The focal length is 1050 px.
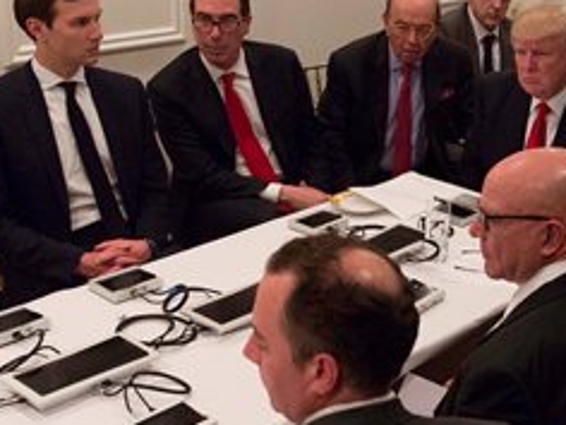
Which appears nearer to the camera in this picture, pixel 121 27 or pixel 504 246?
pixel 504 246

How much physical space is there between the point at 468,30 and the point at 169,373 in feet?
9.11

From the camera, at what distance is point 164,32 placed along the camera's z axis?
4066mm

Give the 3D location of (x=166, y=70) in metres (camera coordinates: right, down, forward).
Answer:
(-0.38, -0.48, 3.67)

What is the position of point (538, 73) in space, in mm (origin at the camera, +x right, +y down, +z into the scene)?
(785, -431, 3154)

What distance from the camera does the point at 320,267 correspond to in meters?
1.43

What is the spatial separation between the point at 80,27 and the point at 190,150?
2.32ft

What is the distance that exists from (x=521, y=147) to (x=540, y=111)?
0.15m

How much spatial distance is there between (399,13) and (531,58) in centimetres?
71

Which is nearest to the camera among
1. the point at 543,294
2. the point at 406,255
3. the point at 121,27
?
the point at 543,294

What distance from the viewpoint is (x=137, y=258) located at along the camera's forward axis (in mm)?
2990

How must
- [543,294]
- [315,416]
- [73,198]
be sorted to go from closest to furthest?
[315,416] → [543,294] → [73,198]

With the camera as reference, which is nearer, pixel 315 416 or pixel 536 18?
pixel 315 416

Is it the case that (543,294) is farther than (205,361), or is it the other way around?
(205,361)

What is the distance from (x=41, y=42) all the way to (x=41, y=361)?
1223 mm

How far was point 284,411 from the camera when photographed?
1.50 meters

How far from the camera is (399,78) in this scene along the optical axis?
3873mm

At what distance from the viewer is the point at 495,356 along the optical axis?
1.73m

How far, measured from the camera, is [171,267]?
2.63 m

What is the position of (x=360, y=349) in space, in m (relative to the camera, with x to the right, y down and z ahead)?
(0.10, 0.18, 1.39)

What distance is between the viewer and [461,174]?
138 inches

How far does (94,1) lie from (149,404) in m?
1.44

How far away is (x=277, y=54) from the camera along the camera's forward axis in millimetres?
3748
